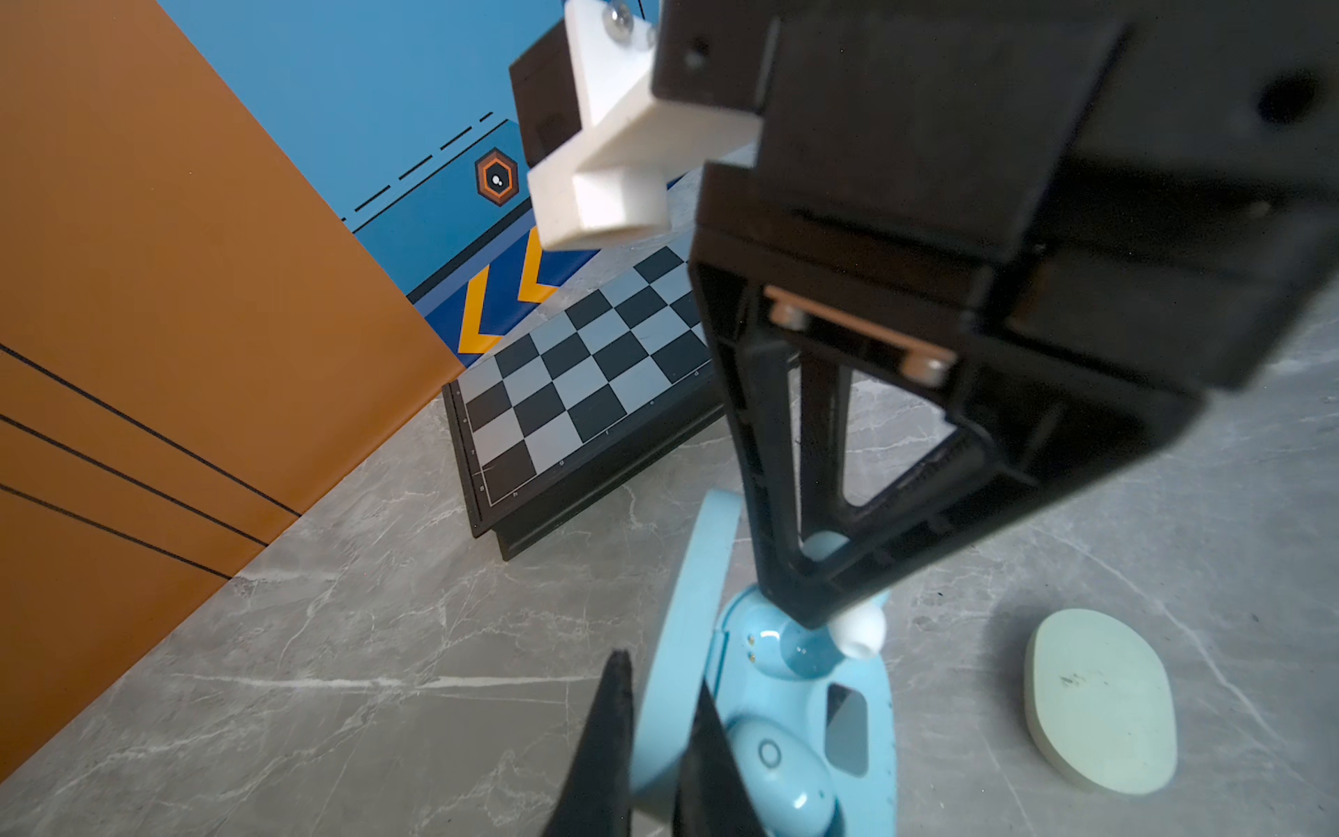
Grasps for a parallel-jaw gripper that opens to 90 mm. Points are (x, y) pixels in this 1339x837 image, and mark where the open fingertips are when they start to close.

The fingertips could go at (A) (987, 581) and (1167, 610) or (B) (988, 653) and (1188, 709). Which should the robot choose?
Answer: B

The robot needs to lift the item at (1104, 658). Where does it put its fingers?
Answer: [[988, 668], [1195, 744]]

